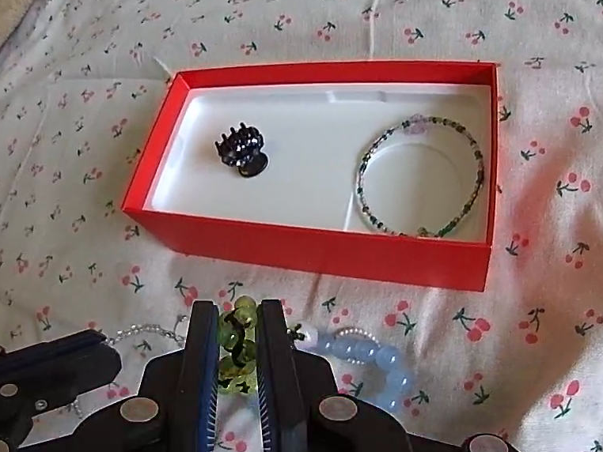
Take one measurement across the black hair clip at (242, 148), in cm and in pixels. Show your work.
Actual size ~ 2.6 cm
Edge pixels: (229, 134), (263, 170)
Apparent size = sqrt((263 - 229)**2 + (170 - 134)**2) = 50 px
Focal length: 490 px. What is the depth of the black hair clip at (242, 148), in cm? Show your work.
Distance = focal length * actual size / apparent size = 490 * 2.6 / 50 = 25.5 cm
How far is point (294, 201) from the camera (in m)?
0.234
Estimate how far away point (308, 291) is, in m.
0.245
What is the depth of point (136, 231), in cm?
29.5
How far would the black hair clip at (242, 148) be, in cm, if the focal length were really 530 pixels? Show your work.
Distance = focal length * actual size / apparent size = 530 * 2.6 / 50 = 27.6 cm
